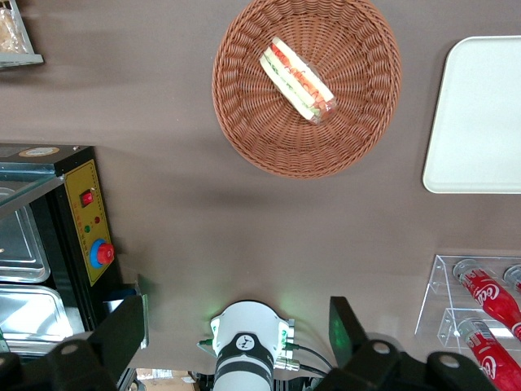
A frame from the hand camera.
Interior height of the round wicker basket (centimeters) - 5 cm
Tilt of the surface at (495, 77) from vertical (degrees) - 90°
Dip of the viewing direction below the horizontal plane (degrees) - 66°
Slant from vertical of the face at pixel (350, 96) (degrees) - 87°
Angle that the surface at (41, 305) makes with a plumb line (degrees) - 89°
